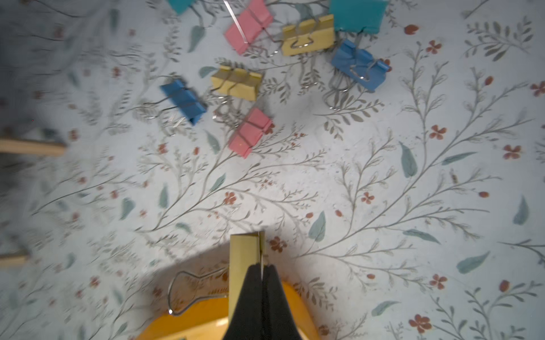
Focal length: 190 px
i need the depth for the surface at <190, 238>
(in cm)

about 24.7 cm

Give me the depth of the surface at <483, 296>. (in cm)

about 18.8 cm

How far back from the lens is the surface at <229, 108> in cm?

about 22.7 cm

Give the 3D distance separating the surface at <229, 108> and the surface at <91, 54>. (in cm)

about 20.9 cm

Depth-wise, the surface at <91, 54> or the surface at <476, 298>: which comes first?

the surface at <476, 298>

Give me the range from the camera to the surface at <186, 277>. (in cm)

about 25.1 cm

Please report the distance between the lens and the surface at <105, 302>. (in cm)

about 28.0 cm

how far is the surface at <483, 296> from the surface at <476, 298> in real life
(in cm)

about 0.7 cm

